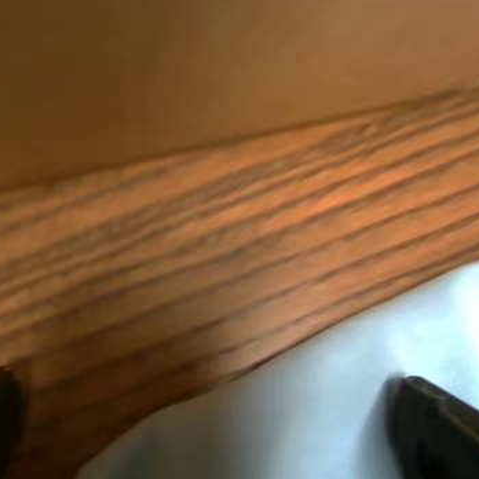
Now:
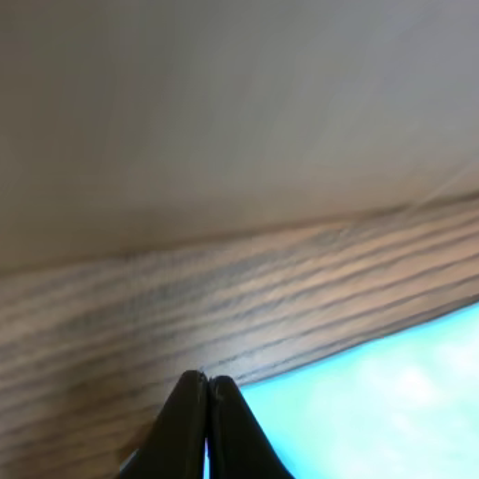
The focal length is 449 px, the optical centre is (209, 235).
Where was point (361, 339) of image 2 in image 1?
[410, 279]
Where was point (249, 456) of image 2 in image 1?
on the gripper
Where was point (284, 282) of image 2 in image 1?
[288, 205]
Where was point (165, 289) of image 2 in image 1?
[110, 226]
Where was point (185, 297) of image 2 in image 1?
[139, 236]
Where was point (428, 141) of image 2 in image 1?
out of view
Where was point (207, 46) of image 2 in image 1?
out of view
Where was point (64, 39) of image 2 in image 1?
out of view
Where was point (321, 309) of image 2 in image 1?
[346, 239]
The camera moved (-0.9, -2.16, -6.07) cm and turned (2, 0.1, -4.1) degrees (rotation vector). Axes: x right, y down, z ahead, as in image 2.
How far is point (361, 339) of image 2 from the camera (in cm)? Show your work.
Match in image 1: (410, 279)
Lens distortion: small
Corrected for the turn = (410, 279) rotated by (-2, -0.1, 4.1) degrees = (406, 309)
Disparity in x = 406 − 361 = 45 px
Pixels from centre = 406 − 209 = 197 px
Depth = (focal length × move right − pixels from centre × move ahead) ÷ disparity = (449 × (-0.9) − 197 × (-6.07)) ÷ 45 = (-404.1 − (-1195.79)) ÷ 45 = 791.69 ÷ 45 = 17.6 cm
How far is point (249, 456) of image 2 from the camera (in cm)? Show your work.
Match in image 1: it moves with the camera, so can't triangulate
Estimated depth ≈ 6.0 cm
